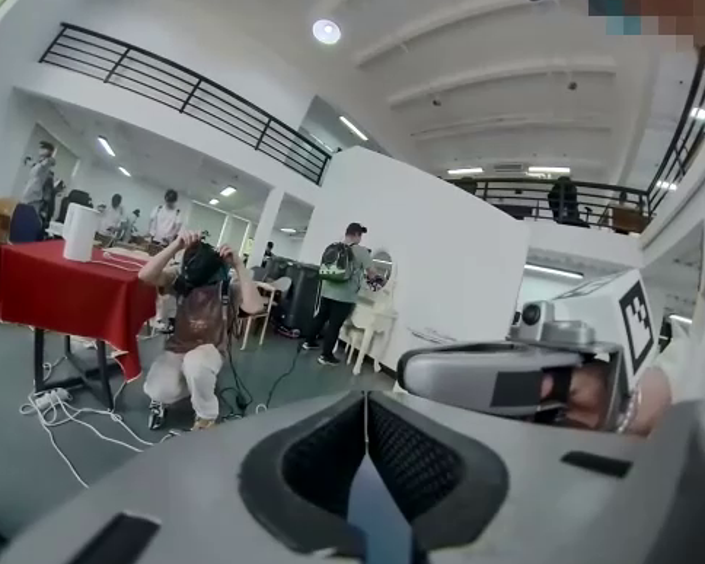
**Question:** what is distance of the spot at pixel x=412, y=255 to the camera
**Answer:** 2.73 m

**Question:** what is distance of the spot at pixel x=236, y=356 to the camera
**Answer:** 1.99 m

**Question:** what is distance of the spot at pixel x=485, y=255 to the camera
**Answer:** 2.10 m

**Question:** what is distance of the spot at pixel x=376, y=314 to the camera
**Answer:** 2.50 m

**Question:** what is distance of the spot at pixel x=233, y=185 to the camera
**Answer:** 4.48 m

